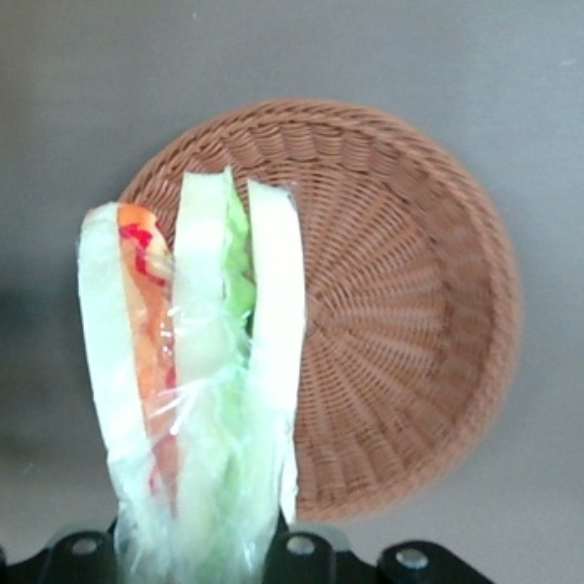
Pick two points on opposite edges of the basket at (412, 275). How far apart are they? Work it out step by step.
Actual size ≈ 27.9 cm
Edge pixels: (252, 105), (454, 466)
Size in pixels = √((454 - 252)² + (466 - 105)²) = 414 px
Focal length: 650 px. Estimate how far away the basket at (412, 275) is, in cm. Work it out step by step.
Depth = focal length × actual size / size in pixels = 650 × 27.9 / 414 = 43.8 cm
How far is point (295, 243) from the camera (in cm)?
16.1
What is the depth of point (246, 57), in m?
0.469
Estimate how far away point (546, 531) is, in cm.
50.8
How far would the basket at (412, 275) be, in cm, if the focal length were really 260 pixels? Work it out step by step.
Depth = focal length × actual size / size in pixels = 260 × 27.9 / 414 = 17.5 cm
